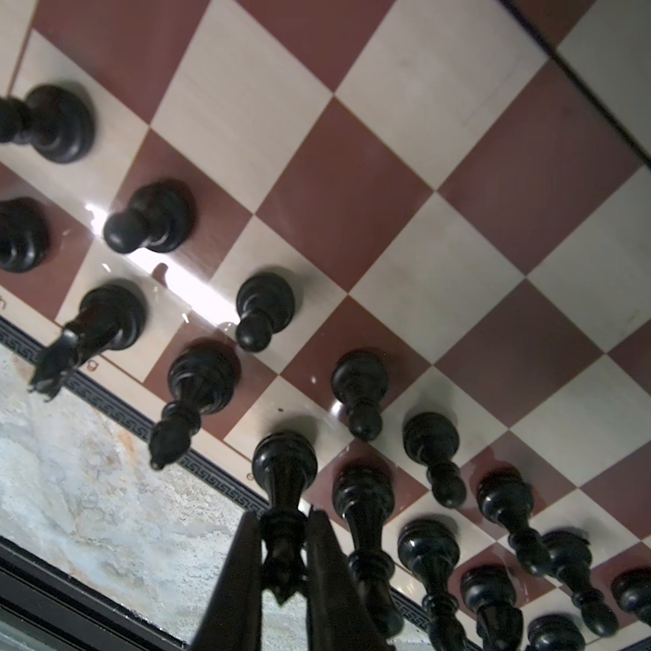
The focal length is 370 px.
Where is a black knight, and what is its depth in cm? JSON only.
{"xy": [103, 321], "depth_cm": 9.3}
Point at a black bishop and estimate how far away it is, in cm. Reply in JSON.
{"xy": [198, 383], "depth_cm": 10.0}
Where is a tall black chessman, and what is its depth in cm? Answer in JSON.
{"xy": [283, 468], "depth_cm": 10.7}
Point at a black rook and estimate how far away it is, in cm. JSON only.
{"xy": [1, 236], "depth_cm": 9.0}
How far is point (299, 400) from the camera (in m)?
0.112
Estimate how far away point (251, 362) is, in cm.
10.8
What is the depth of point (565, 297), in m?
0.092
